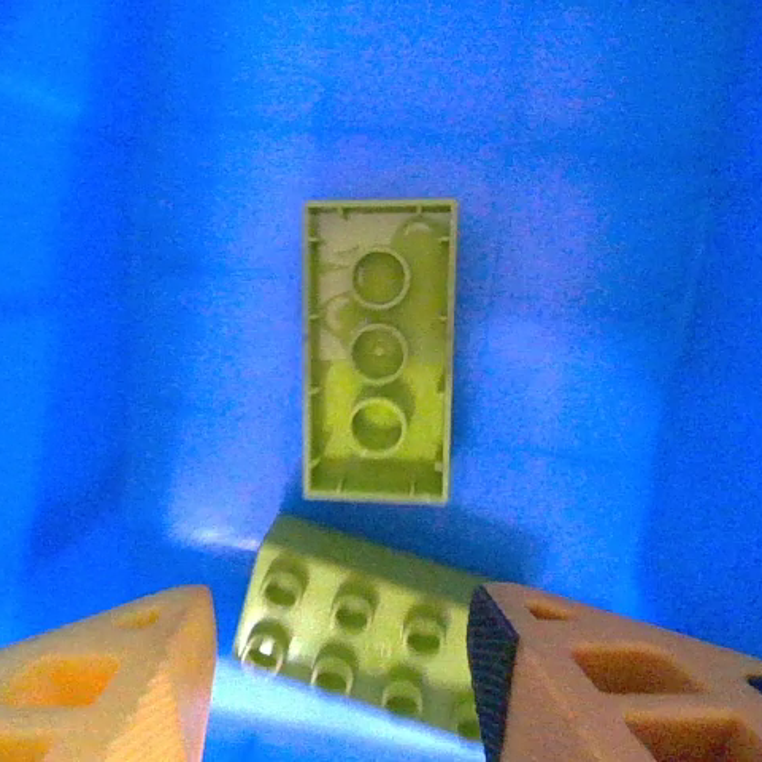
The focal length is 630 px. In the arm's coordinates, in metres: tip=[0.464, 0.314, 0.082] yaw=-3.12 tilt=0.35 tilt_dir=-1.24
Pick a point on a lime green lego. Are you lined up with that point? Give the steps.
Lime green lego: pixel (380, 257)
Spot straight below the gripper: (366, 502)
Offset right in the picture ≈ 0.004 m
Offset up in the picture ≈ 0.056 m
Picture right, in the arm's axes = (cos(yaw), sin(yaw)) = (cos(-3.12), sin(-3.12)) = (-1.000, -0.022)
Picture up, in the arm's axes = (-sin(yaw), cos(yaw)) = (0.022, -1.000)
Move = offset right · picture right + offset up · picture up = 0.004 · (-1.000, -0.022) + 0.056 · (0.022, -1.000) = (-0.003, -0.056) m
New position = tip + move = (0.464, 0.314) + (-0.003, -0.056) = (0.461, 0.258) m
Length of the move = √((-0.003)² + (-0.056)²) = 0.056 m
Lined up (within 0.02 m)? 0.056 ≥ 0.02, so no
